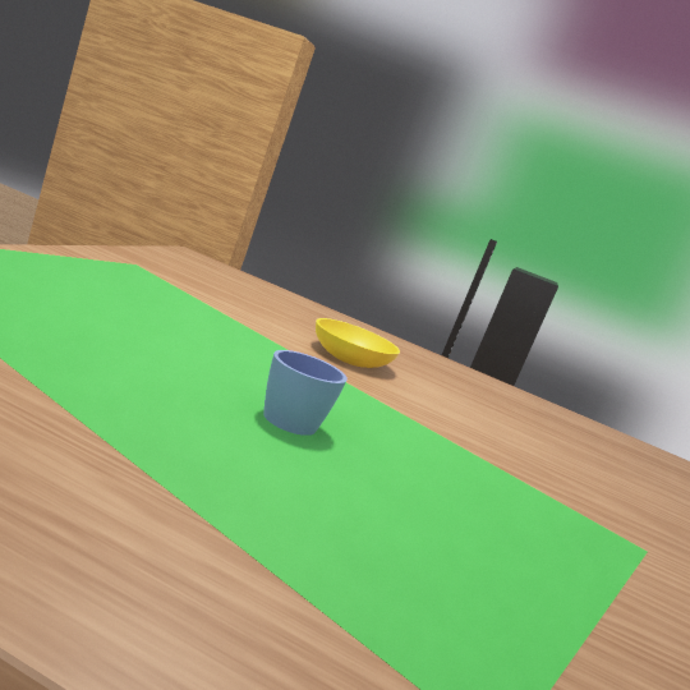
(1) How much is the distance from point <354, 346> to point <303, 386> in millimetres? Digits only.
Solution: 262
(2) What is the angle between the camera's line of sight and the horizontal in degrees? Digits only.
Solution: 13
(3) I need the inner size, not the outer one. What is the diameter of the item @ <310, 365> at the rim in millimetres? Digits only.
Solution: 56
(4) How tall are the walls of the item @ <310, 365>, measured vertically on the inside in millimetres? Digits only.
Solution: 49
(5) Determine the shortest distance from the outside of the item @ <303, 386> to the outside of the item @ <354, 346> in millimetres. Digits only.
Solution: 200
